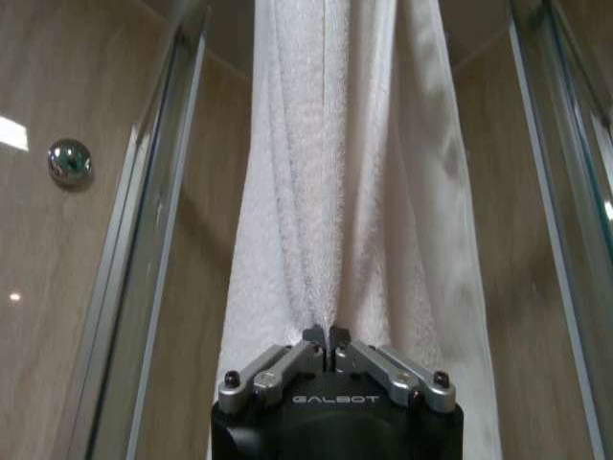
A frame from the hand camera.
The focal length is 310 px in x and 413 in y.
Q1. Please tell me the depth of the point at [124, 36] as seen from the camera. Tell me briefly.
A1. Depth: 101.8 centimeters.

Q2. Please tell me the depth of the point at [160, 23] as seen from the camera. Tell me briefly.
A2. Depth: 108.7 centimeters.

Q3. Please tell me the depth of the point at [191, 234] as seen from the camera. Tell me briefly.
A3. Depth: 99.2 centimeters.

Q4. Please tell me the depth of the point at [71, 22] as seen from the camera. Tell me briefly.
A4. Depth: 92.6 centimeters.

Q5. Please tell me the depth of the point at [15, 376] as seen from the camera. Tell me briefly.
A5. Depth: 65.9 centimeters.

Q6. Please tell me the depth of the point at [94, 313] as seen from the camera. Tell me briefly.
A6. Depth: 75.4 centimeters.

Q7. I'd like the distance from the camera to the point at [81, 257]. Tell me briefly.
A7. 78.7 centimeters from the camera.

